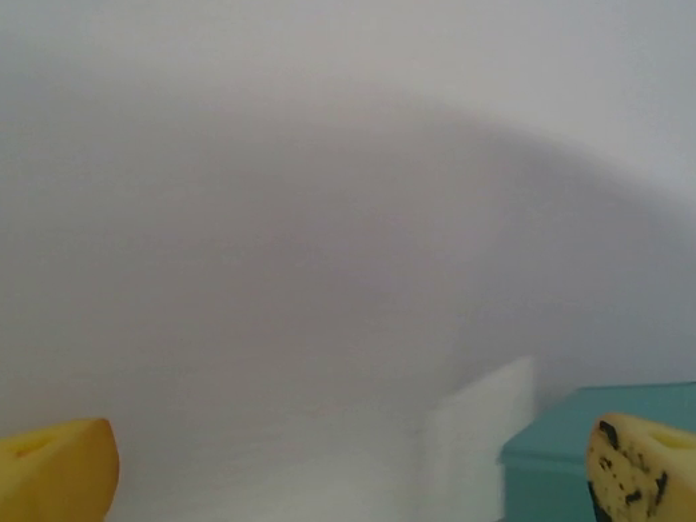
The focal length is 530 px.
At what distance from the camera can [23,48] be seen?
4.20 inches

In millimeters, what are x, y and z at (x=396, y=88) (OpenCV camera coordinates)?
(16, -56, 168)

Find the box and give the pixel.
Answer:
(543, 490)

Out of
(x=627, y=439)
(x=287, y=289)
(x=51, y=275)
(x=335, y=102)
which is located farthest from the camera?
(x=335, y=102)

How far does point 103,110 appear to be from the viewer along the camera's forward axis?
0.374 ft

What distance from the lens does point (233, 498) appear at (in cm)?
11.5

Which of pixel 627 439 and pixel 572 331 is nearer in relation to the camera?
pixel 627 439

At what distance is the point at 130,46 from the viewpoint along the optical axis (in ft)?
0.394

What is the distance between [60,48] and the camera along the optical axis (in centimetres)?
11.1

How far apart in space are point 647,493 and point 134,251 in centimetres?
10.4

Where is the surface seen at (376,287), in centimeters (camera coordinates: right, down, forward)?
(0.8, 0.7, 14.9)

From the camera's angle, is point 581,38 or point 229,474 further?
point 581,38

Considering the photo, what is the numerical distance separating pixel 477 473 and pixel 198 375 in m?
0.092

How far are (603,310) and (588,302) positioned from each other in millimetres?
10

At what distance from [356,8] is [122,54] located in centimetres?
7.8

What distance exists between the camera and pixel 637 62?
0.278 metres

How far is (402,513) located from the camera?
0.459 ft

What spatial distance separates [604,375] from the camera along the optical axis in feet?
0.674
